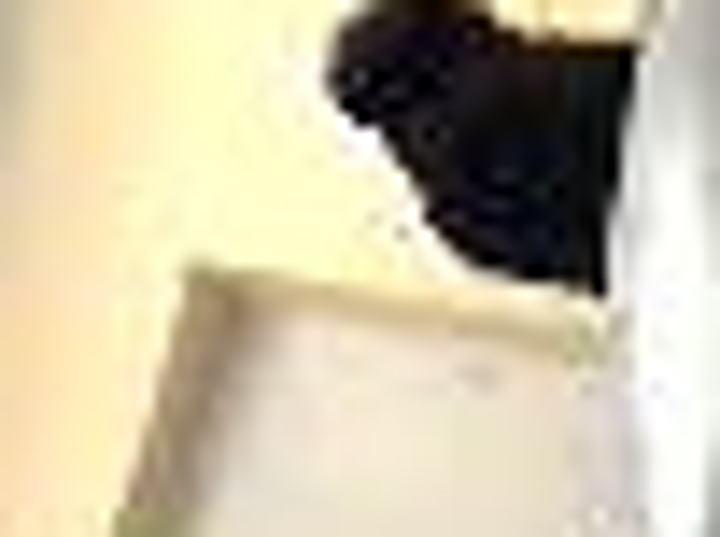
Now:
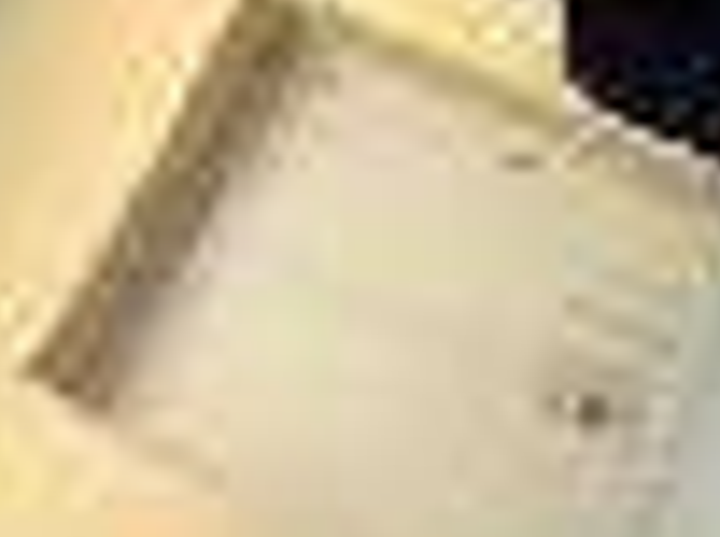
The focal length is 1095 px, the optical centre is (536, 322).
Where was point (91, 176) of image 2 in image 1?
[79, 486]
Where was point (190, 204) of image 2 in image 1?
[178, 493]
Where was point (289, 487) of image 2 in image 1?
out of view
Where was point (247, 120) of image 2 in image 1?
[217, 402]
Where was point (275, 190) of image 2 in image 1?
[255, 462]
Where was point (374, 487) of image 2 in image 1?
out of view
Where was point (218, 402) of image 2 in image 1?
out of view
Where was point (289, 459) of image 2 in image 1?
out of view
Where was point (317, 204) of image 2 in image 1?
[298, 467]
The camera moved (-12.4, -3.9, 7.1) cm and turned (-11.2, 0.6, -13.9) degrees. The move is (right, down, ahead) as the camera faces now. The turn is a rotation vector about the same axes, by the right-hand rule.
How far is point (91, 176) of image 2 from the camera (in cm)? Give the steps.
Same point in image 1: (79, 486)
Lens distortion: too large to triangulate
Depth ≈ 333.1 cm
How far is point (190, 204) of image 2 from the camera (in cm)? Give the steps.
Same point in image 1: (178, 493)
Lens distortion: too large to triangulate
Depth ≈ 337.1 cm
